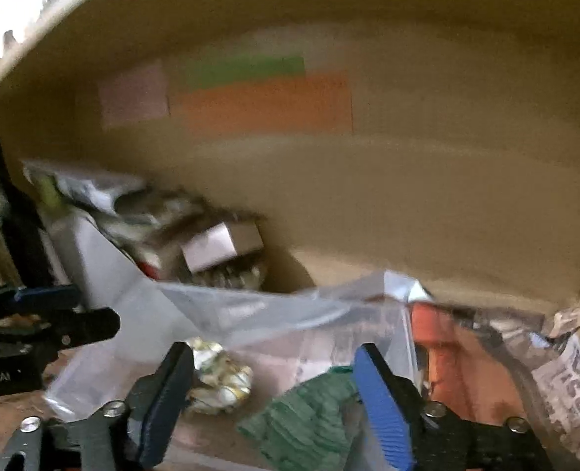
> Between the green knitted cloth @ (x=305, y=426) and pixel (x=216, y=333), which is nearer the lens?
the green knitted cloth @ (x=305, y=426)
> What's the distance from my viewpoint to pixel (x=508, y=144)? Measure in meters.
0.241 m
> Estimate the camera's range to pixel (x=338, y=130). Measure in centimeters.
30.9 cm
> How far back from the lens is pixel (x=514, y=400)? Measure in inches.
8.1 in
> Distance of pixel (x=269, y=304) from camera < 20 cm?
no
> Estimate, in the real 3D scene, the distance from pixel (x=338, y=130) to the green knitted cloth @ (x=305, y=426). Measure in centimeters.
27.9 cm
